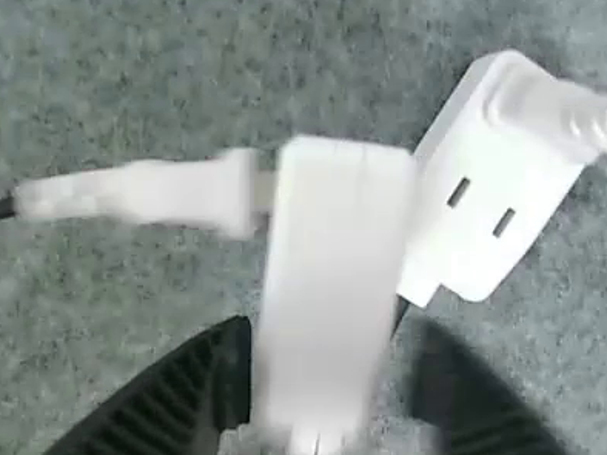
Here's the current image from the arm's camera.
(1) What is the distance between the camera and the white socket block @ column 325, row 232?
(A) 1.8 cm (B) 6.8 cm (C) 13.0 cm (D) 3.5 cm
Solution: (C) 13.0 cm
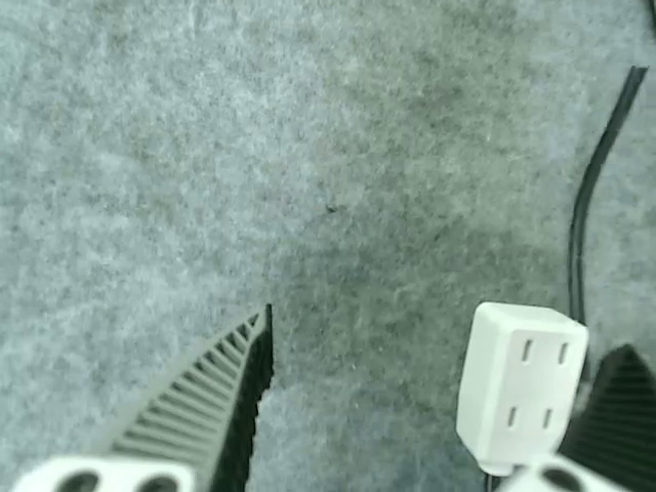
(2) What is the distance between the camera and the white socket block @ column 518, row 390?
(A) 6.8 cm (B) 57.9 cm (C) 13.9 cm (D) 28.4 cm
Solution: (C) 13.9 cm
